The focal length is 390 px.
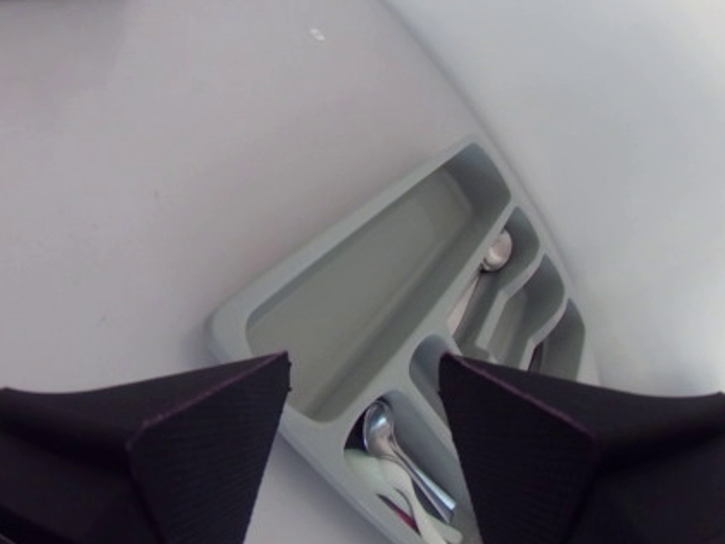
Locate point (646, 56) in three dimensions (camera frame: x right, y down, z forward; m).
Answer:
(0.431, -0.325, 0.412)

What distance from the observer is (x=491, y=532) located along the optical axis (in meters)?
0.081

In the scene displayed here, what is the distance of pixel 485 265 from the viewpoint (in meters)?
0.398

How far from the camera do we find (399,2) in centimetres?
56.2

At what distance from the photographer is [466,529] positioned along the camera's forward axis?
0.257 metres

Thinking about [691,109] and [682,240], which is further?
[682,240]

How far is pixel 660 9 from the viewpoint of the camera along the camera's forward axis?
357mm

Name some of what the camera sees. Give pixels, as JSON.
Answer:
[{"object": "organizer", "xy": [264, 315]}]

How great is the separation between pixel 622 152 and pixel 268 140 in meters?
0.552

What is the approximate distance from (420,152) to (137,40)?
0.314m

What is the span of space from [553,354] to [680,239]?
0.370m

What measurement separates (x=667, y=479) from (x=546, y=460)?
0.024 metres

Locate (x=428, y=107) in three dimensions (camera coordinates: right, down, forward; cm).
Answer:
(8.8, -21.9, 48.7)

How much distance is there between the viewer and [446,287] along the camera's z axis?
0.282m

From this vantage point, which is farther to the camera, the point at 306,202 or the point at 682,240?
the point at 682,240

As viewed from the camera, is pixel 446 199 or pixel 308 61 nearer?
pixel 308 61

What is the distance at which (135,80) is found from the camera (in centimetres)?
21.8

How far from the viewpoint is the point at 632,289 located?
0.613 m
